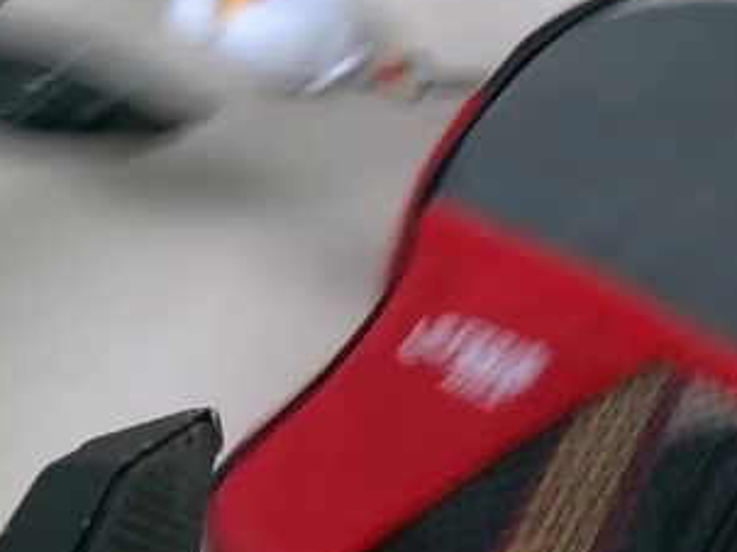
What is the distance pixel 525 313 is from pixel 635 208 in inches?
2.21

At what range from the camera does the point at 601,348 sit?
9.89 inches

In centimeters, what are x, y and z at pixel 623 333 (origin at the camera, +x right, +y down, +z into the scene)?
(6.8, 1.5, 25.4)

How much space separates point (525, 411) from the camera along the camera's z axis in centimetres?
24.4

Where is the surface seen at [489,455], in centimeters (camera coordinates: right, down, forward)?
(3.0, 4.5, 23.9)

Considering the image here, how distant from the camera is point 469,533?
228mm

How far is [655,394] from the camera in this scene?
242 millimetres

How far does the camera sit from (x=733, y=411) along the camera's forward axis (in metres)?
0.234

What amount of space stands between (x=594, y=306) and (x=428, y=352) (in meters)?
0.047

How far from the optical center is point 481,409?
24.6cm

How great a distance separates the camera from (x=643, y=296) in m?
0.265

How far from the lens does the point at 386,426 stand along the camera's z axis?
9.73 inches

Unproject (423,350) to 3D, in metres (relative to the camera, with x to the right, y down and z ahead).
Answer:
(0.015, 0.020, 0.259)

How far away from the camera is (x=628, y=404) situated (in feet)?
0.791
